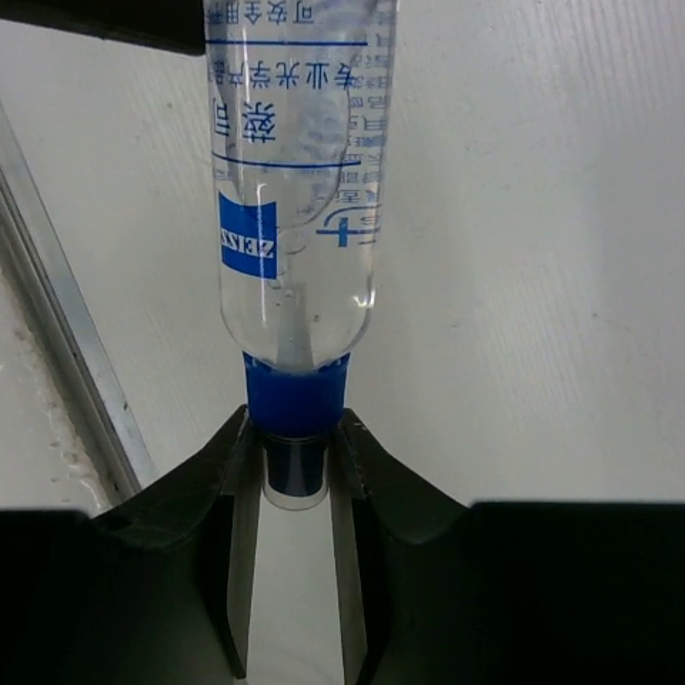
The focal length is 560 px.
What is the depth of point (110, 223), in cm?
34.3
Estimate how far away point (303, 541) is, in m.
0.371
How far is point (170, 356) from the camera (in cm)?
35.8
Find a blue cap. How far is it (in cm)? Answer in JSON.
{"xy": [290, 406], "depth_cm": 11.8}
